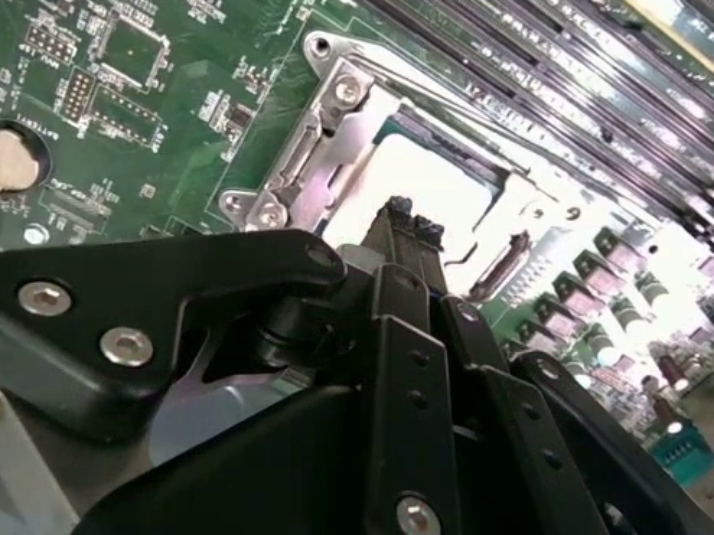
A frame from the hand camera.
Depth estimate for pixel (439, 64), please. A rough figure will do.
approx. 0.16 meters

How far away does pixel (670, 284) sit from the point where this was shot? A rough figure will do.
approx. 0.20 meters

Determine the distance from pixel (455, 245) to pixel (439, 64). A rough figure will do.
approx. 0.06 meters

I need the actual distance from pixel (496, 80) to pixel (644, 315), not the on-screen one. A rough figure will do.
approx. 0.10 meters

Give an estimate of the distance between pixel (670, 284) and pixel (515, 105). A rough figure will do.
approx. 0.09 meters

